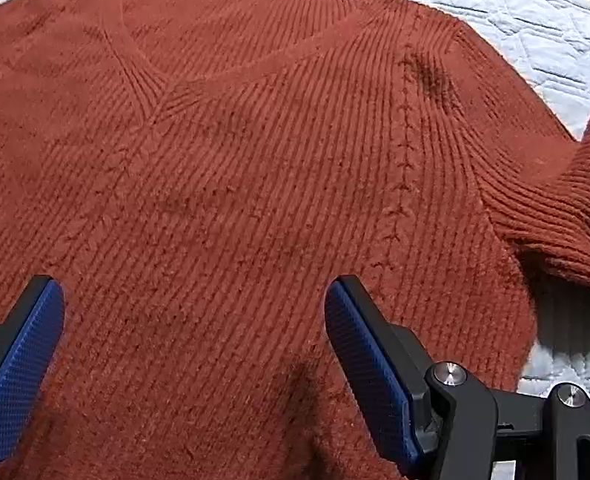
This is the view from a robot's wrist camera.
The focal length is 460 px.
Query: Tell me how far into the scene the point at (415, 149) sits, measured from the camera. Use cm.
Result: Approximately 19.4 cm.
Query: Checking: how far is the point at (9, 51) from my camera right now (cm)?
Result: Approximately 22.5 cm.
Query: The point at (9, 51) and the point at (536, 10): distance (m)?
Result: Approximately 0.379 m.
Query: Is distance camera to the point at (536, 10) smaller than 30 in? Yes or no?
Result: Yes.
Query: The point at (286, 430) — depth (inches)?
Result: Approximately 5.2 in.
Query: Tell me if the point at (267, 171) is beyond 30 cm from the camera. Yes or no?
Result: No.
